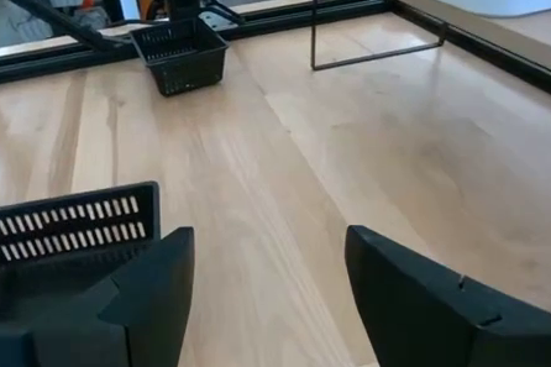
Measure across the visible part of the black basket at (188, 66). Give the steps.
Actual size ~ 11.1 cm
Edges: (145, 65), (225, 43)
Size in pixels = sqrt((225 - 145)**2 + (65 - 43)**2) = 83 px
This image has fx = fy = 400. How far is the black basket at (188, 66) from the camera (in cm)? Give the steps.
Depth = focal length * actual size / size in pixels = 400 * 11.1 / 83 = 53.5 cm
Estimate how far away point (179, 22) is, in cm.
63.5
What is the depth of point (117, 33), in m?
0.724
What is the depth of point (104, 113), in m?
0.515
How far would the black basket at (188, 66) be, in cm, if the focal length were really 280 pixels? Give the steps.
Depth = focal length * actual size / size in pixels = 280 * 11.1 / 83 = 37.4 cm
